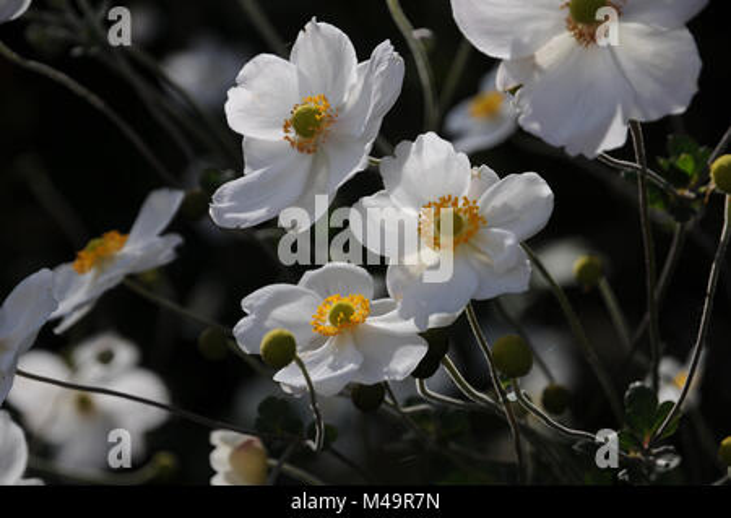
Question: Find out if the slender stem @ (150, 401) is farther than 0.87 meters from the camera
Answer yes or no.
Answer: No.

